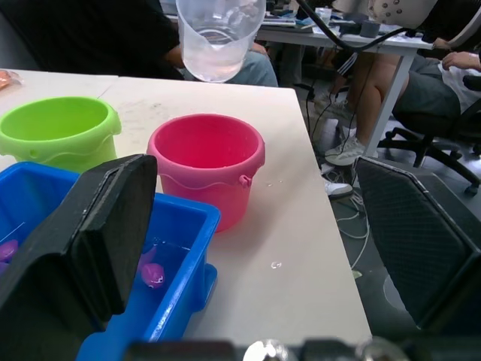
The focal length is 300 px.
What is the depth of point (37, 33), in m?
0.79
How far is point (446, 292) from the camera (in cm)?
6.1
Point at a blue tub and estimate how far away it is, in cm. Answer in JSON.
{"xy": [183, 226], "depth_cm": 23.3}
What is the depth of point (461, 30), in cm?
26.8
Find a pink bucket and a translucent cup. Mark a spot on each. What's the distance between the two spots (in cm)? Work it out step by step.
Pink bucket: pixel (209, 154), depth ≈ 34.2 cm
Translucent cup: pixel (218, 29), depth ≈ 33.0 cm
Offset across the image ≈ 14.0 cm
Depth offset = 34.2 − 33.0 = 1.2 cm
Total distance = √(offset across the image² + depth offset²) = √(14.0² + 1.2²) = 14.1 cm
